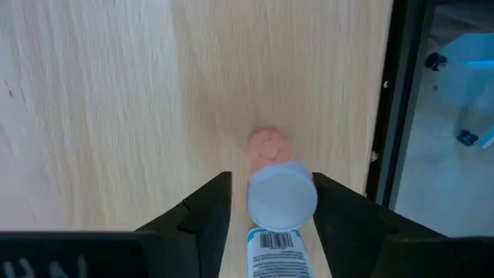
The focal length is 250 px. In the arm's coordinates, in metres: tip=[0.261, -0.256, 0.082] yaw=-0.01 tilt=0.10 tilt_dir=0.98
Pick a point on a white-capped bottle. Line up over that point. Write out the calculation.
White-capped bottle: pixel (281, 198)
Going straight down, the gripper lands at: (272, 184)
Gap right in the picture: about 0.001 m
Gap up in the picture: about 0.003 m
Picture right, in the arm's axes = (cos(yaw), sin(yaw)) = (cos(-0.01), sin(-0.01)) = (1.000, -0.010)
Picture up, in the arm's axes = (-sin(yaw), cos(yaw)) = (0.010, 1.000)
Move = gap right * picture right + gap up * picture up = 0.001 * (1.000, -0.010) + 0.003 * (0.010, 1.000) = (0.001, 0.003) m
Goal = tip + move = (0.261, -0.256) + (0.001, 0.003) = (0.262, -0.253) m
Length of the move = sqrt(0.001^2 + 0.003^2) = 0.003 m
Lined up before the move (within 0.02 m)? 0.003 < 0.02, so yes
